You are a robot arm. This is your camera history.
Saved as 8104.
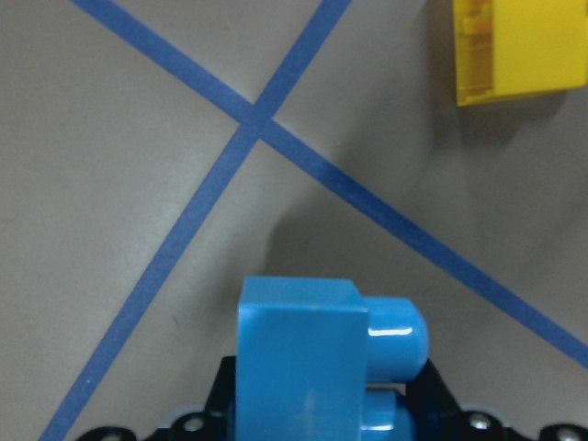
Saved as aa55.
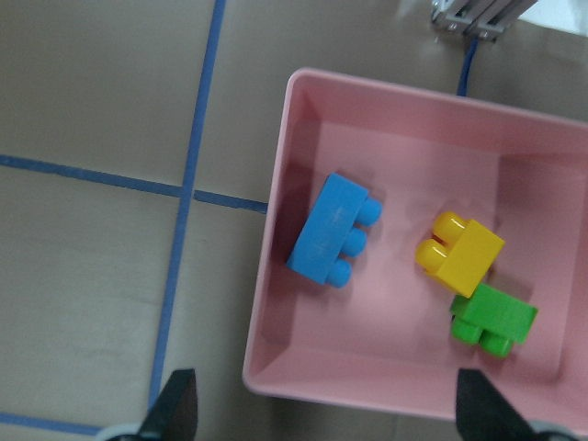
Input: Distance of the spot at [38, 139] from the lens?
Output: 39.8 centimeters
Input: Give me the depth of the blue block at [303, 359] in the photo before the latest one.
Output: 12.1 centimeters
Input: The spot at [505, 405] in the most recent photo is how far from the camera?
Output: 11.7 centimeters
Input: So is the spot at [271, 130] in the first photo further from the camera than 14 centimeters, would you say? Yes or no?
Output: Yes
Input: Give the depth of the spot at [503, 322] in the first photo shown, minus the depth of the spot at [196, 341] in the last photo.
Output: -20.9 centimeters
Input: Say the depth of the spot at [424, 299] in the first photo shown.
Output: 20.5 centimeters
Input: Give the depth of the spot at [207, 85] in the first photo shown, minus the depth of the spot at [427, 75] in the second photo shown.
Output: -23.8 centimeters
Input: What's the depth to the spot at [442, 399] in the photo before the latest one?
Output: 12.3 centimeters
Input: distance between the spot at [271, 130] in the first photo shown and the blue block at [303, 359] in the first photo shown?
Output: 10.3 centimeters
